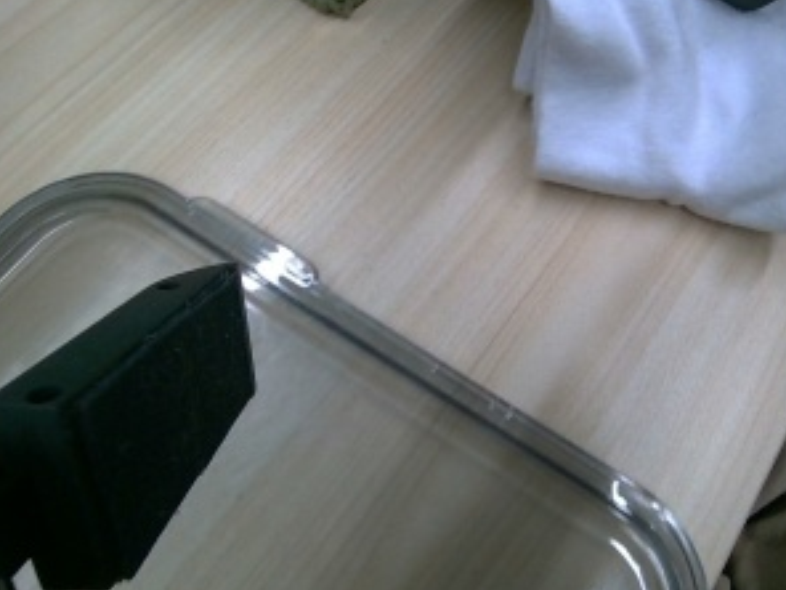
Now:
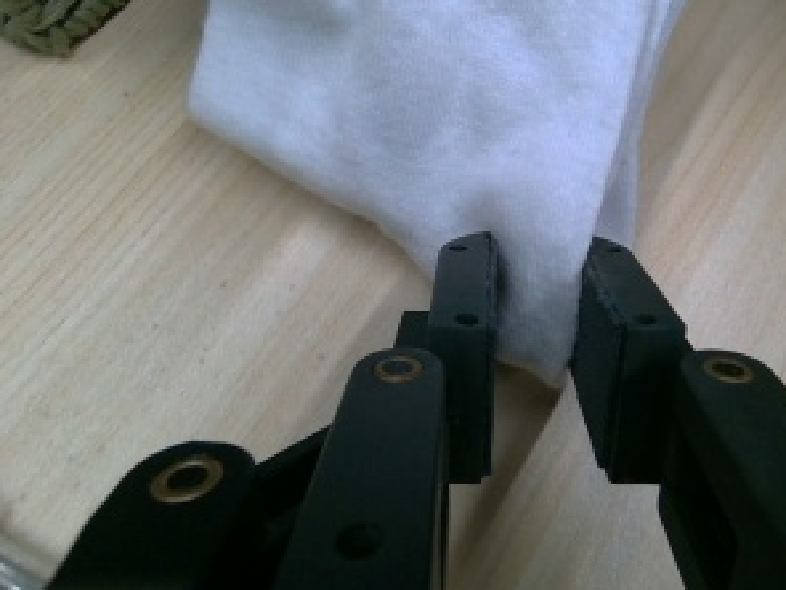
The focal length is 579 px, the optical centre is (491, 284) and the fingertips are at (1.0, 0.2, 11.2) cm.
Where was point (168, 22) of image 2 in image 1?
out of view
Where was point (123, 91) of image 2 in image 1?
[382, 39]
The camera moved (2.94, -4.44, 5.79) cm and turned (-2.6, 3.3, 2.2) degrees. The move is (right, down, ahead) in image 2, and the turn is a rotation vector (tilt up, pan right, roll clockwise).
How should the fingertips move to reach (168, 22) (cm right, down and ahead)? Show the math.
In image 1: out of view, so can't triangulate
Estimated depth: about 12.7 cm
Right of the camera = (x - centre x) * depth / focal length = (168 - 491) * 12.7 / 579 = -7.1 cm
Down from the camera = (y - centre y) * depth / focal length = (22 - 284) * 12.7 / 579 = -5.7 cm
From the fingertips = (right, down, depth) - fingertips = (-7.1, -5.7, 12.7) - (1.0, 0.2, 11.2) = (-8.1, -5.9, 1.5) cm
Would closing now pinch that exact spot? no
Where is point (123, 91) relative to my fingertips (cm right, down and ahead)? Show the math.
In image 1: (382, 39)
Lens distortion: small
Corrected for the turn = (382, 39) rotated by (2.6, -3.3, -2.2) degrees = (334, 9)
Disparity in x = 334 - 123 = 211 px
Pixels from centre = 334 - 491 = -157 px
Depth = (focal length * move right - pixels from centre * move ahead) / disparity = (579 * 2.94 - (-157) * 5.79) / 211 = (1702.26 - (-909.03)) / 211 = 2611.29 / 211 = 12.4 cm
Right of the camera = (x - centre x) * depth / focal length = (123 - 491) * 12.4 / 579 = -7.9 cm
Down from the camera = (y - centre y) * depth / focal length = (91 - 284) * 12.4 / 579 = -4.1 cm
From the fingertips = (right, down, depth) - fingertips = (-7.9, -4.1, 12.4) - (1.0, 0.2, 11.2) = (-8.9, -4.3, 1.2) cm
Would closing now pinch that exact spot? no
